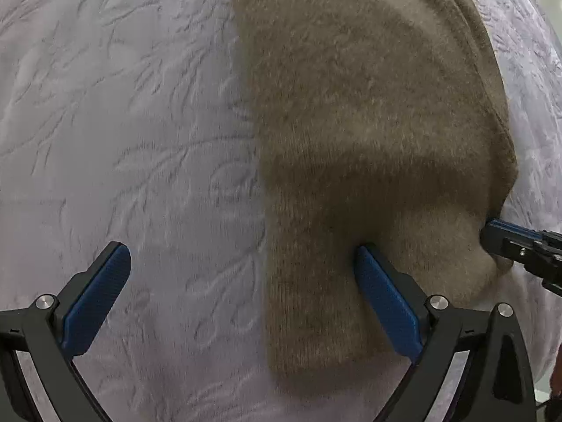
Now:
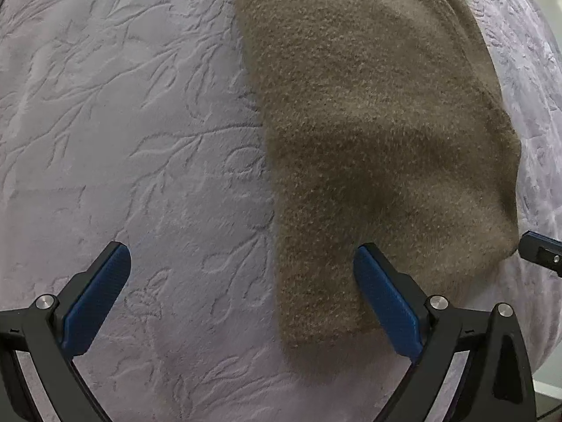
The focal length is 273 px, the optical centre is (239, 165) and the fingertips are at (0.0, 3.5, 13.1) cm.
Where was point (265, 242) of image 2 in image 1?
[253, 265]
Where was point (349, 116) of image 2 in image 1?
[355, 142]
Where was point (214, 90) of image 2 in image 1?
[202, 98]
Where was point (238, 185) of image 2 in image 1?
[225, 203]
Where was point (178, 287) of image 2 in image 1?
[160, 309]
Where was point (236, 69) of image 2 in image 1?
[226, 76]
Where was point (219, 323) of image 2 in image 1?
[204, 348]
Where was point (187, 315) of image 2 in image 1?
[170, 338]
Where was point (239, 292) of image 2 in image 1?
[225, 317]
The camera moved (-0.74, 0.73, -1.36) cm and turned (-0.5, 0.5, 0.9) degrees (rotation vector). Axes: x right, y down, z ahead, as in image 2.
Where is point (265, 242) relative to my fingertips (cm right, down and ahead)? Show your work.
In image 1: (253, 265)
Lens distortion: too large to triangulate
Depth ≈ 14.9 cm
Right of the camera = (x - centre x) * depth / focal length = (265 - 239) * 14.9 / 273 = 1.4 cm
Down from the camera = (y - centre y) * depth / focal length = (242 - 165) * 14.9 / 273 = 4.2 cm
Offset = (right, down, depth) - fingertips = (1.4, 4.2, 14.9) - (0.0, 3.5, 13.1) = (1.4, 0.7, 1.8) cm
Between the fingers? no
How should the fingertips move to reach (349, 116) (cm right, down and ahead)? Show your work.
In image 1: (355, 142)
Lens distortion: too large to triangulate
Depth ≈ 10.6 cm
Right of the camera ≈ 4.6 cm
Down from the camera ≈ -2.0 cm
Offset = (right, down, depth) - fingertips = (4.6, -2.0, 10.6) - (0.0, 3.5, 13.1) = (4.6, -5.5, -2.5) cm
Between the fingers? no
